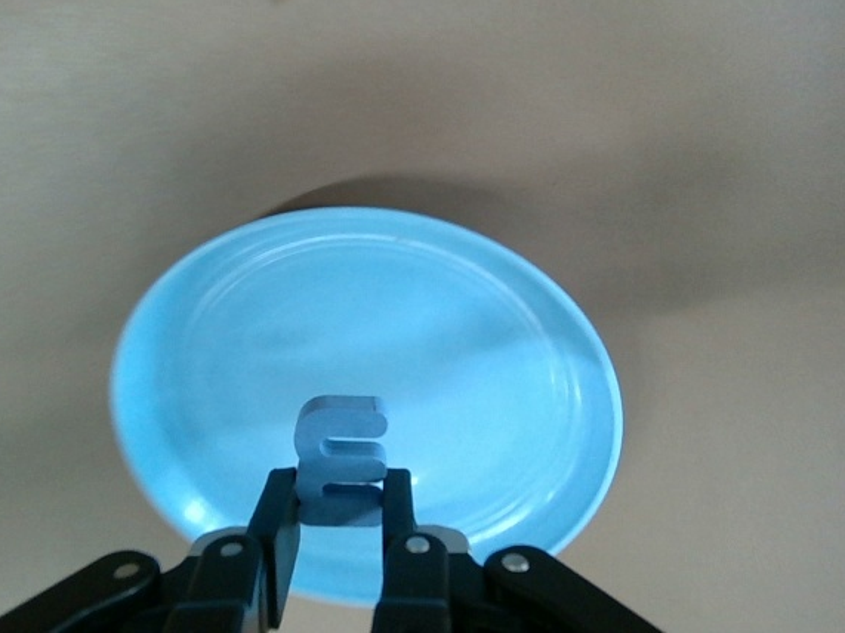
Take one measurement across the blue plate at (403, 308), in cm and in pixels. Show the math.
Actual size ~ 18.6 cm
Opposite edges: (115, 362), (618, 398)
Apparent size = sqrt((618 - 115)**2 + (398 - 362)**2) = 504 px
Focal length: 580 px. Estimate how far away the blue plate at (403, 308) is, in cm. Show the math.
Depth = focal length * actual size / apparent size = 580 * 18.6 / 504 = 21.4 cm
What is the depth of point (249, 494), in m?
0.266
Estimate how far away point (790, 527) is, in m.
0.260
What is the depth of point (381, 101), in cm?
18.8
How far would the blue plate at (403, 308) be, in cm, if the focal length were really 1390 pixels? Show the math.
Depth = focal length * actual size / apparent size = 1390 * 18.6 / 504 = 51.3 cm
